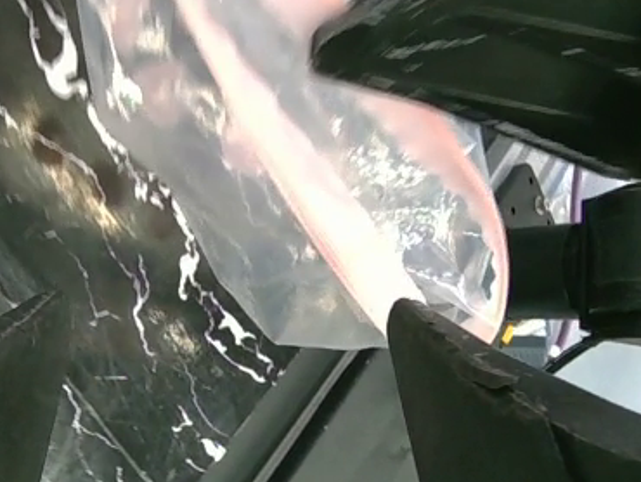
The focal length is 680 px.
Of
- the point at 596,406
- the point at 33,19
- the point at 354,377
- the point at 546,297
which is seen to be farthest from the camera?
the point at 546,297

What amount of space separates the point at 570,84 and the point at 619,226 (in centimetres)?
26.0

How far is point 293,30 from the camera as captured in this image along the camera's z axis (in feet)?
0.539

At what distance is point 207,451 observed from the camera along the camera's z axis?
12.04 inches

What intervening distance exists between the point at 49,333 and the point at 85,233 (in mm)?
148

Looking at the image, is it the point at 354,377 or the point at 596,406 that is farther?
the point at 354,377

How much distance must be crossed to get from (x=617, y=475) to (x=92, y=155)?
0.248 m

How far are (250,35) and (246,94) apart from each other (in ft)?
0.046

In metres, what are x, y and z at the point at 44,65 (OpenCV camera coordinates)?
(-0.112, -0.071, 0.262)

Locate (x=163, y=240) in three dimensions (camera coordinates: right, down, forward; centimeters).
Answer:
(-7.1, 0.0, 29.8)

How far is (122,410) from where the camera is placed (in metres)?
0.275

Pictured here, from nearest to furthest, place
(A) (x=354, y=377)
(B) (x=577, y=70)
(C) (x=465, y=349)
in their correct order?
1. (C) (x=465, y=349)
2. (B) (x=577, y=70)
3. (A) (x=354, y=377)

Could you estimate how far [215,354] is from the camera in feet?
1.030

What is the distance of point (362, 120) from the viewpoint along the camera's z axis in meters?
0.178

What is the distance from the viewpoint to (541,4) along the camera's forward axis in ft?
0.493

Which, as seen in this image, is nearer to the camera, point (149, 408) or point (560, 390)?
point (560, 390)

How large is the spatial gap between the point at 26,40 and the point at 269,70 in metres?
0.144

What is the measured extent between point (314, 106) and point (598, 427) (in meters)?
0.110

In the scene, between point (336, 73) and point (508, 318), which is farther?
point (508, 318)

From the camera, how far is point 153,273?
0.958ft

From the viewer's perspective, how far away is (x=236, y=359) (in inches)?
12.73

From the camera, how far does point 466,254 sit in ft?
0.665

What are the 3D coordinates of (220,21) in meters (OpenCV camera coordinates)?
(-0.024, -0.052, 0.157)
